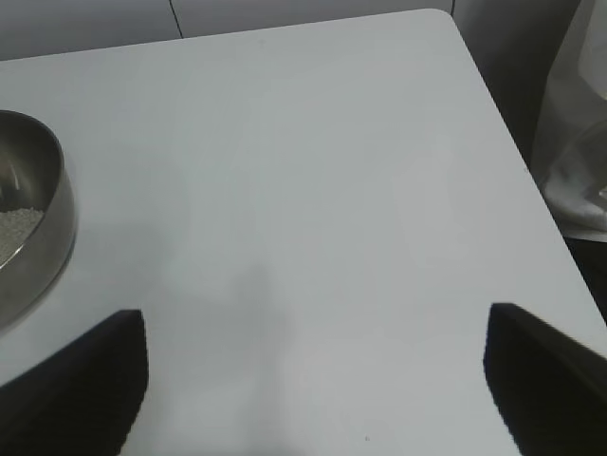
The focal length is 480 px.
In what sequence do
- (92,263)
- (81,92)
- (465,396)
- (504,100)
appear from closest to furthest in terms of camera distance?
1. (465,396)
2. (92,263)
3. (81,92)
4. (504,100)

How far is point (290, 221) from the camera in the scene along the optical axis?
16.88 inches

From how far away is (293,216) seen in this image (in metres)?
0.434

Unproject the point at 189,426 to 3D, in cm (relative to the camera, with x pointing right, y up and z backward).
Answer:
(-7.6, -13.6, -31.9)

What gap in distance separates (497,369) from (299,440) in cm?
22.7

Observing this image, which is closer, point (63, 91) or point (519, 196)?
point (519, 196)

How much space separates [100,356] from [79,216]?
382 millimetres

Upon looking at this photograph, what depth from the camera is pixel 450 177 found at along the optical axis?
17.97 inches

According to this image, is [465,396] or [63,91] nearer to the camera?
[465,396]

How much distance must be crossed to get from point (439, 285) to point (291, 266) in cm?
11.8

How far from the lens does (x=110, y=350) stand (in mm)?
102

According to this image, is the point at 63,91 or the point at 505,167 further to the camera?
the point at 63,91

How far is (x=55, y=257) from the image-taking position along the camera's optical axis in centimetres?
38.4

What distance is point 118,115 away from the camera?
53.7 centimetres

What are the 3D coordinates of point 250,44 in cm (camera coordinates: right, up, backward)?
(-7.1, 22.0, -62.2)

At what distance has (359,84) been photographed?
1.824 ft

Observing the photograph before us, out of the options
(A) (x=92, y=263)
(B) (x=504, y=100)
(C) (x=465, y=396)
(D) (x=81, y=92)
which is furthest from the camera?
(B) (x=504, y=100)

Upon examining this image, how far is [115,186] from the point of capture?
1.526 feet

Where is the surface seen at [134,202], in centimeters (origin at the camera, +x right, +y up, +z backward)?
(-15.9, 1.4, -45.0)

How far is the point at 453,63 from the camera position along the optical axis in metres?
0.575

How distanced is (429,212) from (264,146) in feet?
0.585

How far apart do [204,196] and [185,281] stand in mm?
94

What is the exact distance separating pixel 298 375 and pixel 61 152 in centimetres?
25.9
